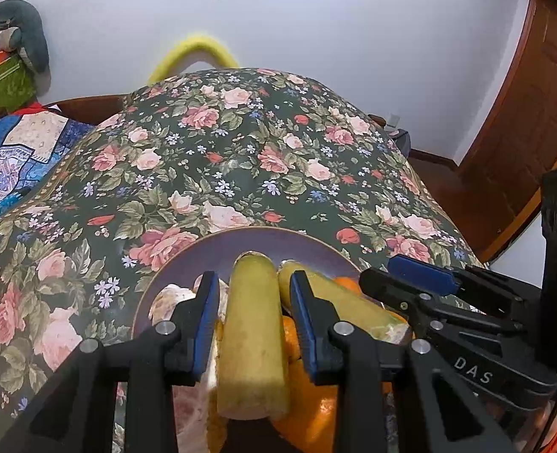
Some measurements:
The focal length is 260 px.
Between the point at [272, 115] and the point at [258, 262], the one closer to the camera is the point at [258, 262].
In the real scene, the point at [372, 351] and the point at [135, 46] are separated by 144 centimetres, point to point.
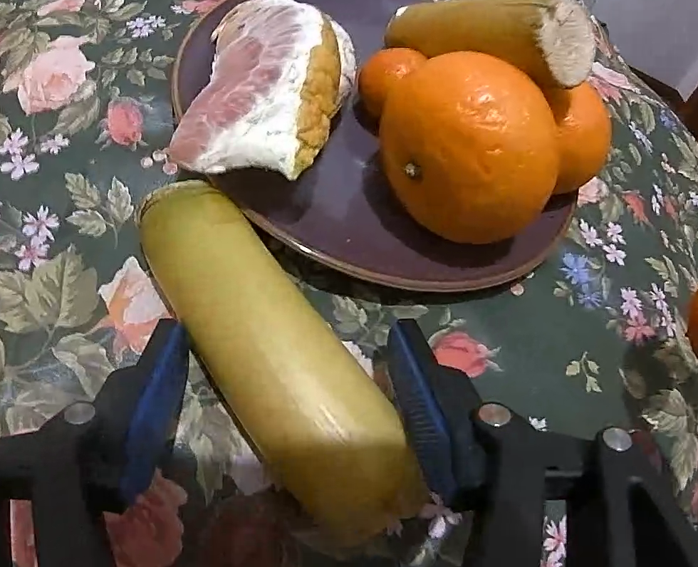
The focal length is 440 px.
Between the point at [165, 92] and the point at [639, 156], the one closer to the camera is the point at [165, 92].
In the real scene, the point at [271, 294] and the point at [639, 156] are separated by 26 centimetres, point to point.
